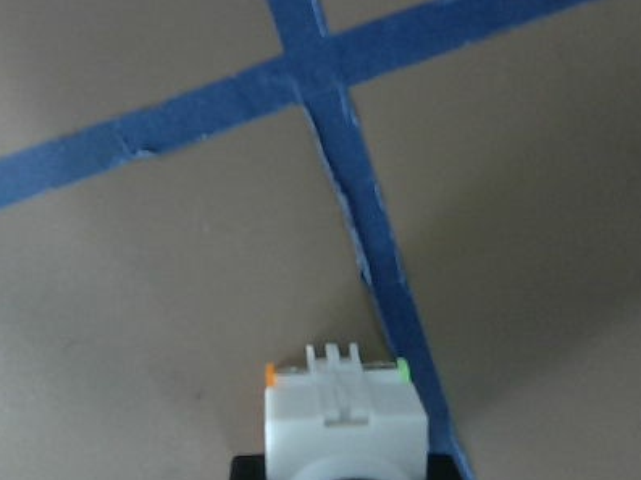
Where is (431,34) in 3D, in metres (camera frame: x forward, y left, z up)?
(0.151, -0.022, 0.041)

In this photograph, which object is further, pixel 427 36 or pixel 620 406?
pixel 620 406

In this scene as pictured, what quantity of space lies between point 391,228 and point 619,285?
0.176ft

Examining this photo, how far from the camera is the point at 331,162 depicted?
0.515 ft

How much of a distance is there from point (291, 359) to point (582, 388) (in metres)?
0.07

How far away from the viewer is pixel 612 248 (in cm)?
16.8

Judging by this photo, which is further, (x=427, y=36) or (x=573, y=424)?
(x=573, y=424)

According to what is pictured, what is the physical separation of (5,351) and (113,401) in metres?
0.03

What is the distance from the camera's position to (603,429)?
18.1 centimetres

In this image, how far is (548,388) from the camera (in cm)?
17.6

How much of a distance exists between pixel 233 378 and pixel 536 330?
7.0 centimetres

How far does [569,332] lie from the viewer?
0.566ft

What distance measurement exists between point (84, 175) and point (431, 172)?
2.87 inches

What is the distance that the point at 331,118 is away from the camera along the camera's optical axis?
0.15 metres

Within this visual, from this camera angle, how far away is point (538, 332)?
0.564 ft

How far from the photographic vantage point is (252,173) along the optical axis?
0.513 ft

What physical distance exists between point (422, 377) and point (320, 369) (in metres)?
0.03

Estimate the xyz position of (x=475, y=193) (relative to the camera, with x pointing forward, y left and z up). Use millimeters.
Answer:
(162, -33, 10)

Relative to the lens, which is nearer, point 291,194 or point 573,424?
point 291,194

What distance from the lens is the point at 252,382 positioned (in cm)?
17.0

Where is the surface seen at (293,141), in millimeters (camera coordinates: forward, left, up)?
(155, 6, 21)
